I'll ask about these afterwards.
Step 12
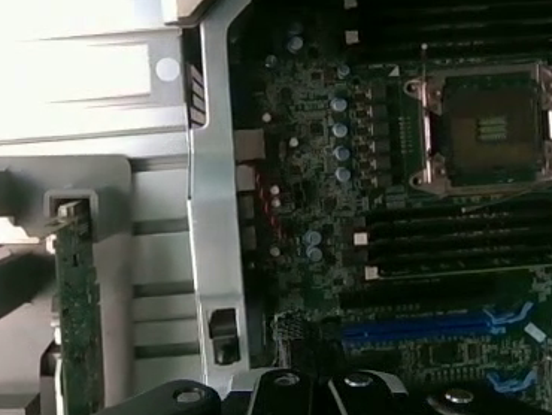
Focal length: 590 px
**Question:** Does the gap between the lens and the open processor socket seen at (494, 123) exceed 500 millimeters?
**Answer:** No

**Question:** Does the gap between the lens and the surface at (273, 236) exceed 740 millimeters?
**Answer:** No

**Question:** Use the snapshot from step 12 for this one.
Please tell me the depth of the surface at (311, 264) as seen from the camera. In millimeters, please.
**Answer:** 356 millimeters

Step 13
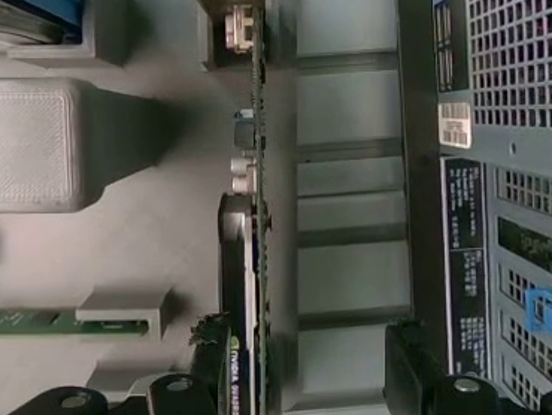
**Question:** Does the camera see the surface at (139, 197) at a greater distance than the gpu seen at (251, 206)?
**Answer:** Yes

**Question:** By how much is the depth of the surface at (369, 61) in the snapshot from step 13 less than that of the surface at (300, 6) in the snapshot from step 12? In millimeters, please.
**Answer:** 78 millimeters

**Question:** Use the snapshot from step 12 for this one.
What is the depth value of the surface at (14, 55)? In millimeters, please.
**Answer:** 361 millimeters

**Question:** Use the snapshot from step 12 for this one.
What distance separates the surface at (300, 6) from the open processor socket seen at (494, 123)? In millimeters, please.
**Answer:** 135 millimeters

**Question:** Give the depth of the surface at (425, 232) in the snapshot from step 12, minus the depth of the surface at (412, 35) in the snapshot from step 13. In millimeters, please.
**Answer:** 110 millimeters

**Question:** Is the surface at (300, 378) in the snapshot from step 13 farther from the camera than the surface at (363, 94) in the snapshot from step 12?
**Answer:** No

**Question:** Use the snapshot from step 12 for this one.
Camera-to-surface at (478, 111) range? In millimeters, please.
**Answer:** 347 millimeters

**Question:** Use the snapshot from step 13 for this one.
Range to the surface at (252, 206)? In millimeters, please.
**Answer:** 195 millimeters

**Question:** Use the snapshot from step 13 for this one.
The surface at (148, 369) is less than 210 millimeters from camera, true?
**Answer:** No

